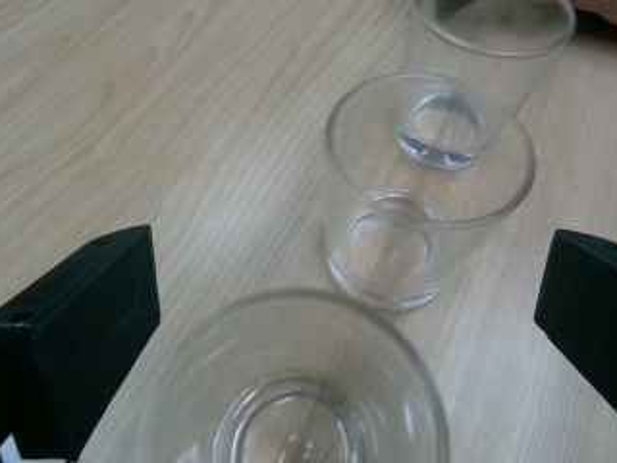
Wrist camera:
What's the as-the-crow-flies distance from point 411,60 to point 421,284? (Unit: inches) ~4.6 in
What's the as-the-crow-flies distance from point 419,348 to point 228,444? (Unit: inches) ~3.7 in
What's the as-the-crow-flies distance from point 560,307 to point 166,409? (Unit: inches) ~6.2 in
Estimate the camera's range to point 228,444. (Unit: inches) Depth: 6.7 in.
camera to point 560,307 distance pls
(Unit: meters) The depth is 0.085 m.
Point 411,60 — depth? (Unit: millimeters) Its depth is about 213 mm.
